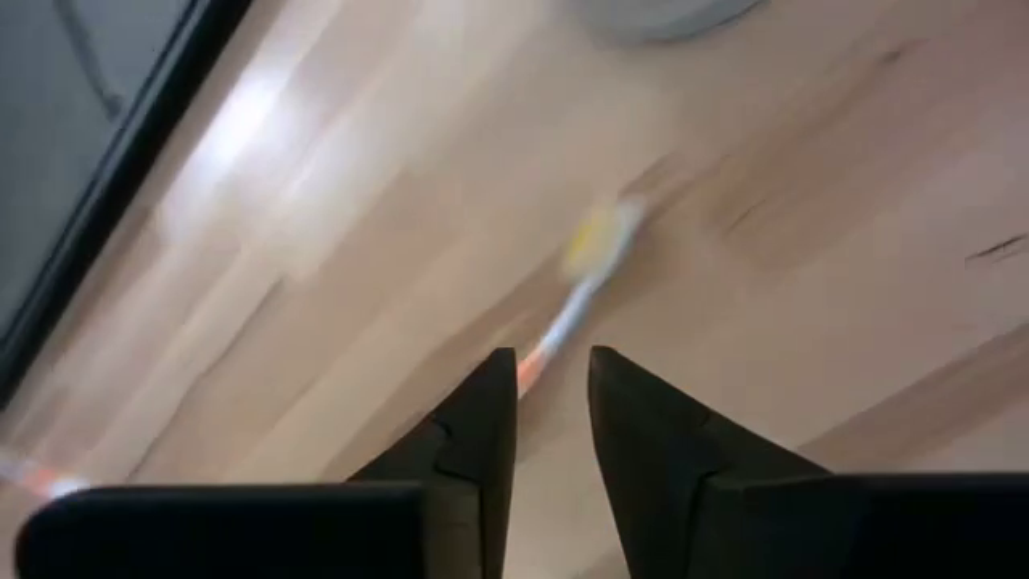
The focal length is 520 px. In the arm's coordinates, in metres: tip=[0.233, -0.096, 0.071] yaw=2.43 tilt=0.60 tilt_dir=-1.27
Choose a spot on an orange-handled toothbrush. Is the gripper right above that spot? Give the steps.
Orange-handled toothbrush: pixel (582, 266)
Spot straight below the gripper: (663, 326)
Offset right in the image ≈ -0.025 m
Offset up in the image ≈ 0.020 m
Image right, in the arm's axes = (cos(yaw), sin(yaw)) = (cos(2.43), sin(2.43)) = (-0.757, 0.653)
Image up, in the arm's axes = (-sin(yaw), cos(yaw)) = (-0.653, -0.757)
Move = offset right · image right + offset up · image up = -0.025 · (-0.757, 0.653) + 0.020 · (-0.653, -0.757) = (0.006, -0.031) m
Target = tip + move = (0.233, -0.096) + (0.006, -0.031) = (0.239, -0.127) m
Length of the move = √(0.006² + (-0.031)²) = 0.032 m
Lined up (within 0.02 m)? 0.032 ≥ 0.02, so no
